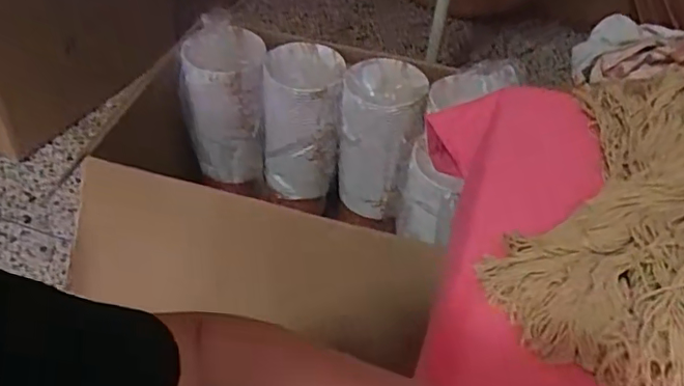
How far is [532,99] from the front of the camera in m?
0.641

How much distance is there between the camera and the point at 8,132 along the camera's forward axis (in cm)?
159.5

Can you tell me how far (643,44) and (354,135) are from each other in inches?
22.82

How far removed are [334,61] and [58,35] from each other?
805mm

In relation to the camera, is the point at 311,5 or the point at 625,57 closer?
the point at 625,57

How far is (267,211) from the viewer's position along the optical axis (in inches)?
36.25

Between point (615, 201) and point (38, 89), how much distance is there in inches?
60.99

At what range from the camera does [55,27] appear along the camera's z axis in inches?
60.80

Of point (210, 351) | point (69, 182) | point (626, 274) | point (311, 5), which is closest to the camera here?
point (210, 351)

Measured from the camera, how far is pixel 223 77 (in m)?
1.170

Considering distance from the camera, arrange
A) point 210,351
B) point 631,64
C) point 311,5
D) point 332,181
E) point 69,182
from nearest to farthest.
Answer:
1. point 210,351
2. point 631,64
3. point 332,181
4. point 69,182
5. point 311,5

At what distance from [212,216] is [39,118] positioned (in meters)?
0.923

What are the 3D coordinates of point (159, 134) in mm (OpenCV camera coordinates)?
(-414, -133, 1342)

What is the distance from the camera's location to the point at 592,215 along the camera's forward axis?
0.456m

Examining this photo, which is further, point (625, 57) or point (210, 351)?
point (625, 57)

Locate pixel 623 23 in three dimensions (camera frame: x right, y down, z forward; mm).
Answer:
(578, -348, 1217)

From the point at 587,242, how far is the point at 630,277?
0.039 m

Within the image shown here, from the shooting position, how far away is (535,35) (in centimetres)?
238.7

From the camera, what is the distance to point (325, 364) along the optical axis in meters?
0.318

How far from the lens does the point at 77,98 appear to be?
1611 mm

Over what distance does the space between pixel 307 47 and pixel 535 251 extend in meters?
0.867

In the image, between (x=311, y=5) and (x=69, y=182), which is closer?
(x=69, y=182)

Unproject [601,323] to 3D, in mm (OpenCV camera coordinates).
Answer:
(180, 90, 412)
